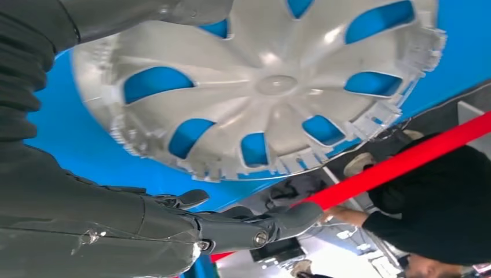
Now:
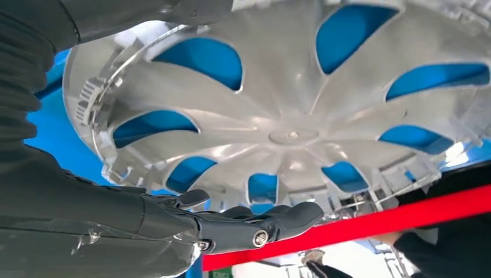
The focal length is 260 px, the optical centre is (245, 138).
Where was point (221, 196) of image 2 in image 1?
[218, 163]
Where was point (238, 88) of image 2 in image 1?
[225, 37]
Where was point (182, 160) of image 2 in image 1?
[180, 123]
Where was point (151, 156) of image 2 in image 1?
[151, 123]
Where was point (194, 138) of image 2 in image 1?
[190, 96]
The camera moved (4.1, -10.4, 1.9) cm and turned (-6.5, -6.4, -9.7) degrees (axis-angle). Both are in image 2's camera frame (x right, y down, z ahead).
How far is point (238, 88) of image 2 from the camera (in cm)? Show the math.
Match in image 1: (225, 37)
Lens distortion: small
With the camera's turn undone = (225, 37) rotated by (6.5, 6.4, 9.7) degrees = (275, 2)
Disparity in y = 2 - 88 = -86 px
Pixels from centre = 2 - 138 = -136 px
Depth = (focal length × move down - pixels from centre × move ahead) / disparity = (260 × (-10.4) - (-136) × 1.9) / (-86) = (-2704 - (-258.4)) / (-86) = -2445.6 / (-86) = 28.4 cm
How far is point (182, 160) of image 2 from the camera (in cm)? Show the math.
Match in image 1: (180, 123)
Lens distortion: small
With the camera's turn undone = (180, 123) rotated by (6.5, 6.4, 9.7) degrees = (215, 86)
Disparity in y = 86 - 160 = -74 px
Pixels from centre = 86 - 138 = -52 px
Depth = (focal length × move down - pixels from centre × move ahead) / disparity = (260 × (-10.4) - (-52) × 1.9) / (-74) = (-2704 - (-98.8)) / (-74) = -2605.2 / (-74) = 35.2 cm
